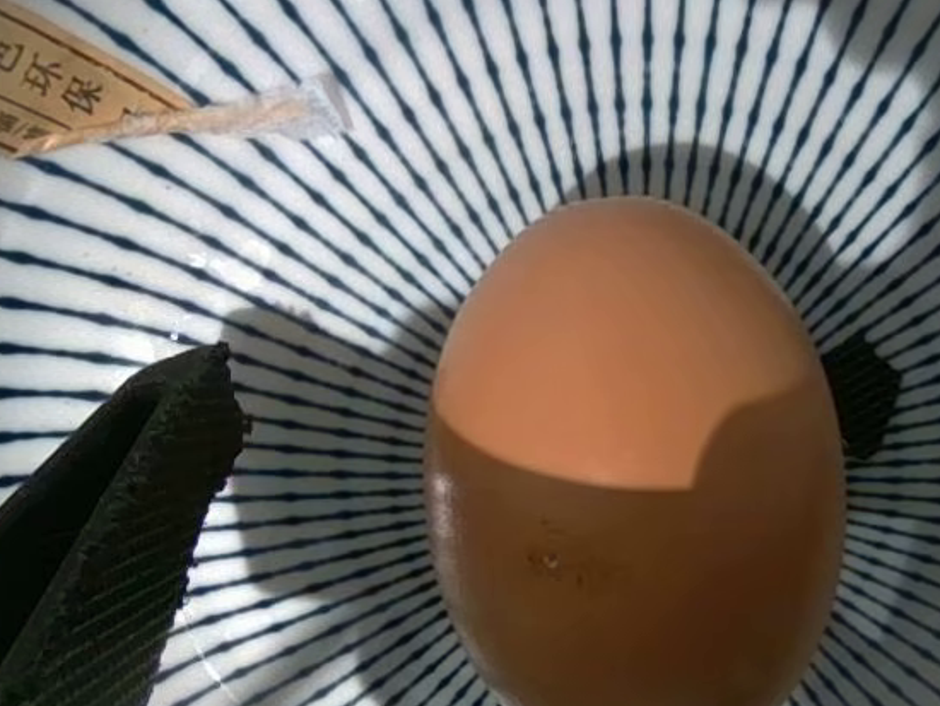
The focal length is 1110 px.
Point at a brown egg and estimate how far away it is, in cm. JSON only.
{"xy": [636, 464], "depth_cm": 9.3}
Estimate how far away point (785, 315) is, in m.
0.102
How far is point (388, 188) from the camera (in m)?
0.126
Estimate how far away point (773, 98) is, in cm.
12.4
